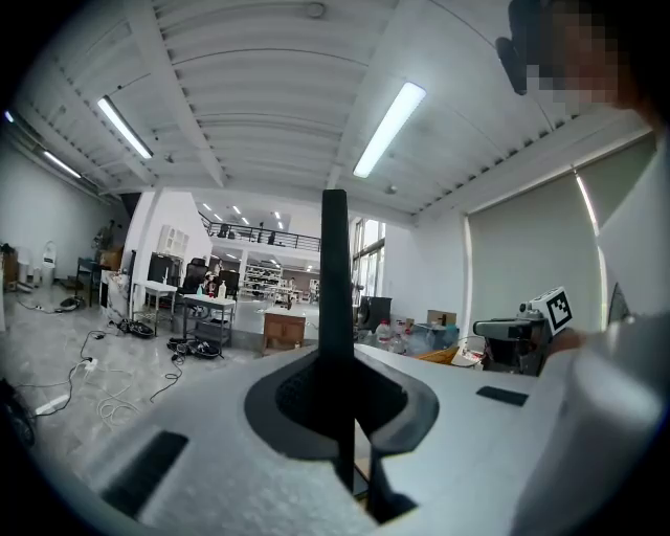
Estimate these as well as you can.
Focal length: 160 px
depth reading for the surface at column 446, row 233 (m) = 2.28
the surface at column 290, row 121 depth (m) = 1.32
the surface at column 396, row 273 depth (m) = 3.65
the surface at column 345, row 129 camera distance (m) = 1.28
